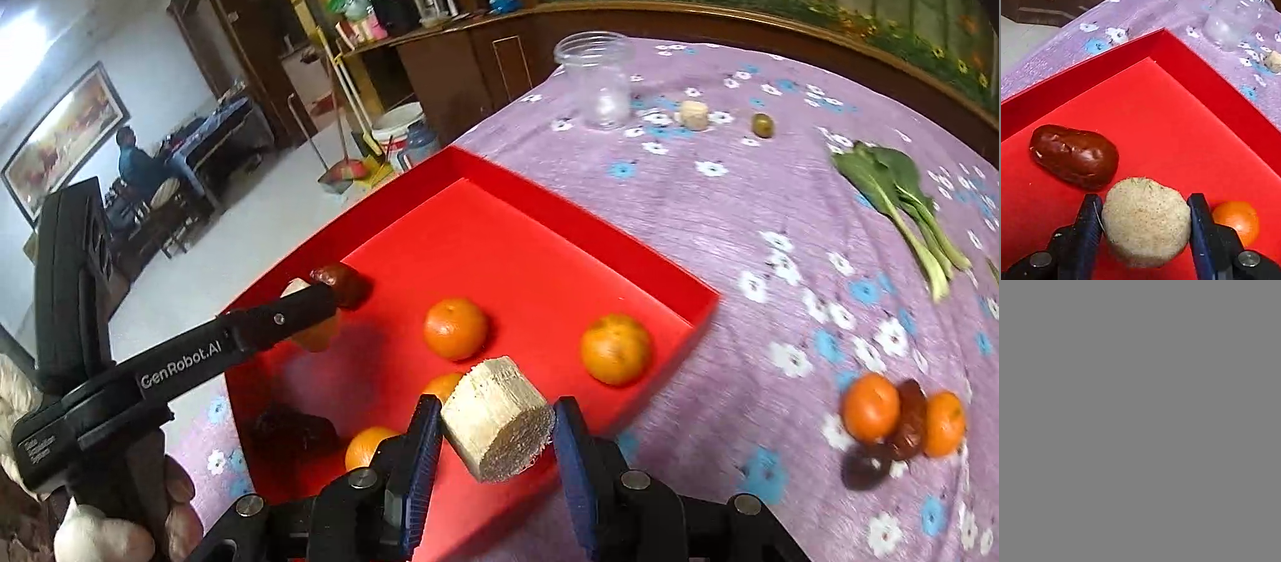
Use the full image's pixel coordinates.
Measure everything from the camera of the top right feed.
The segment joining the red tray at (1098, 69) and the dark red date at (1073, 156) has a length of 7.6 cm.
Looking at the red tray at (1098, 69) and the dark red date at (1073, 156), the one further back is the red tray.
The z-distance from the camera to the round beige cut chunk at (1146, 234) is 10.1 cm.
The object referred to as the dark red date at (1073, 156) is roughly 4.7 cm long.
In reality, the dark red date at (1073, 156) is 2.9 cm wide.
